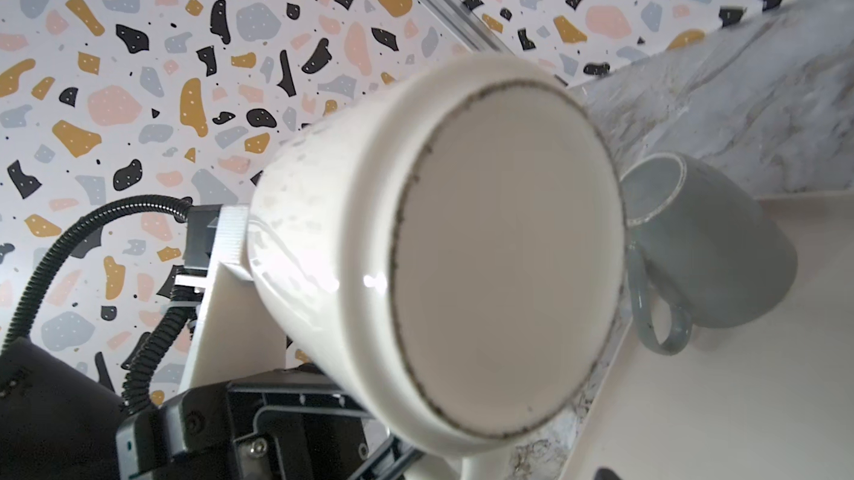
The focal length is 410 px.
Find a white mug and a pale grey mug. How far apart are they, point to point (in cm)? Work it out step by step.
White mug: pixel (399, 235), depth ~ 6.3 cm
Pale grey mug: pixel (713, 255), depth ~ 23.7 cm
Gap across the image ~ 17.1 cm
Depth gap = 23.7 - 6.3 = 17.4 cm
Total distance = sqrt(gap across the image**2 + depth gap**2) = sqrt(17.1**2 + 17.4**2) = 24.4 cm
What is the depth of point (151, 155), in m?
0.59
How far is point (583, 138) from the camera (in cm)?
8.2
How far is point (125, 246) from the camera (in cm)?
59.5
